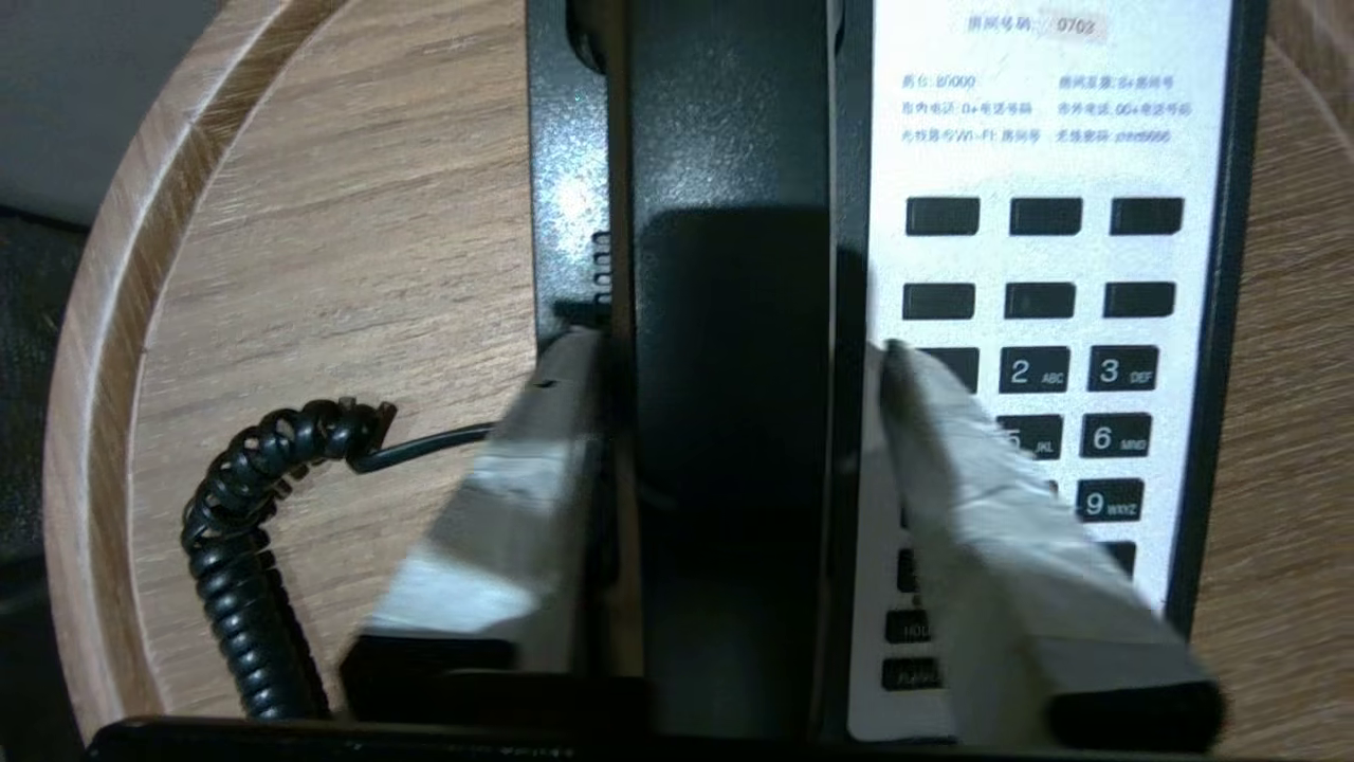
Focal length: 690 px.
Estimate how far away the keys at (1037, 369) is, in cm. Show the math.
Real size ≈ 1.5 cm
Edge pixels: (1001, 369), (1068, 369)
Size in pixels = 1068 - 1001 = 67 px
Distance = focal length * real size / size in pixels = 690 * 1.5 / 67 = 15.4 cm
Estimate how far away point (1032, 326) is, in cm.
14.9
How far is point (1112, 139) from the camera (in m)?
0.144
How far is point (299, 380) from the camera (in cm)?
19.3
